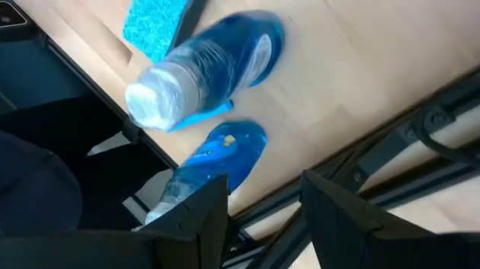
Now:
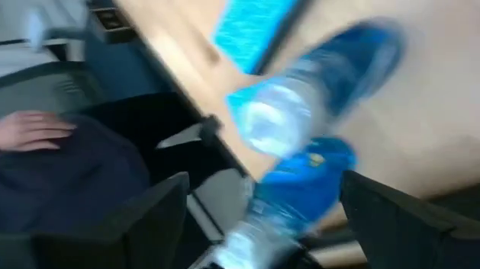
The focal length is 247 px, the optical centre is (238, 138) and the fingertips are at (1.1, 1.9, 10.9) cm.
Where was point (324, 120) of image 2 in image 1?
[199, 96]
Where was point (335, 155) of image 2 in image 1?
[244, 135]
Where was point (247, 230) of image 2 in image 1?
[164, 208]
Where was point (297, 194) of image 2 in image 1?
[213, 172]
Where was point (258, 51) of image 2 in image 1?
[166, 45]
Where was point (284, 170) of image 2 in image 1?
[201, 153]
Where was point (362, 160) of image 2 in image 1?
[269, 137]
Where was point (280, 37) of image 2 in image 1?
[184, 30]
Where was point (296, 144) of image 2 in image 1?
[173, 116]
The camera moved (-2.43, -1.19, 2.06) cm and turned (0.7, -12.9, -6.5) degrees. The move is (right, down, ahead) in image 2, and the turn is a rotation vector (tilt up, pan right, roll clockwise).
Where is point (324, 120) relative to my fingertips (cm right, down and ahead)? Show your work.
Same point in image 1: (199, 96)
Lens distortion: small
Without the rotation = (199, 96) rotated by (-0.7, 12.9, 6.5) degrees = (260, 98)
Parallax in x = 260 − 324 = -64 px
Pixels from centre = 260 − 238 = 22 px
Depth = (focal length × move right − pixels from centre × move ahead) ÷ parallax = (247 × (-2.43) − 22 × 2.06) ÷ (-64) = (-600.21 − 45.32) ÷ (-64) = -645.53 ÷ (-64) = 10.1 cm
Right of the camera = (x − centre x) × depth ÷ focal length = (324 − 238) × 10.1 ÷ 247 = 3.5 cm
Down from the camera = (y − centre y) × depth ÷ focal length = (120 − 138) × 10.1 ÷ 247 = -0.7 cm
Offset = (right, down, depth) − fingertips = (3.5, -0.7, 10.1) − (1.1, 1.9, 10.9) = (2.4, -2.6, -0.8) cm
Would closing now pinch that exact spot? no
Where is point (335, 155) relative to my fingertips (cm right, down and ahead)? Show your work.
Same point in image 1: (244, 135)
Lens distortion: small
Without the rotation = (244, 135) rotated by (-0.7, 12.9, 6.5) degrees = (301, 142)
Parallax in x = 301 − 335 = -34 px
Pixels from centre = 301 − 238 = 63 px
Depth = (focal length × move right − pixels from centre × move ahead) ÷ parallax = (247 × (-2.43) − 63 × 2.06) ÷ (-34) = (-600.21 − 129.78) ÷ (-34) = -729.99 ÷ (-34) = 21.5 cm
Right of the camera = (x − centre x) × depth ÷ focal length = (335 − 238) × 21.5 ÷ 247 = 8.4 cm
Down from the camera = (y − centre y) × depth ÷ focal length = (155 − 138) × 21.5 ÷ 247 = 1.5 cm
Offset = (right, down, depth) − fingertips = (8.4, 1.5, 21.5) − (1.1, 1.9, 10.9) = (7.3, -0.4, 10.6) cm
Would closing now pinch that exact spot? no
